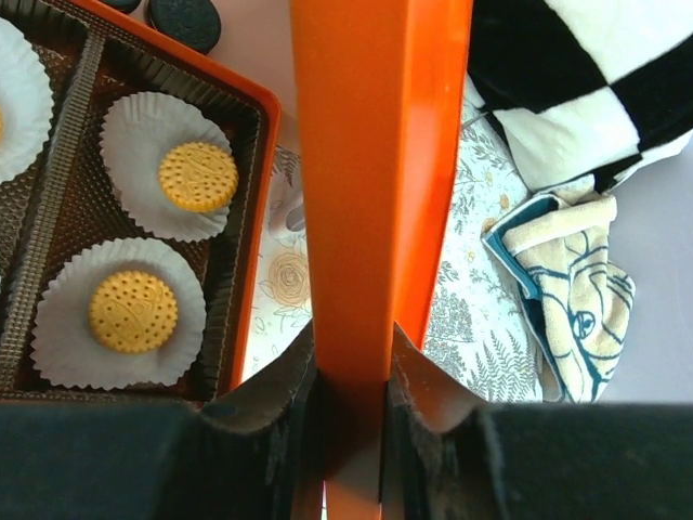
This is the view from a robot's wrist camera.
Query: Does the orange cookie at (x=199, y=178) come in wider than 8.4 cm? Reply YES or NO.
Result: NO
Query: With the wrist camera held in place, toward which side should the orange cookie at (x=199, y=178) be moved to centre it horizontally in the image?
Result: right
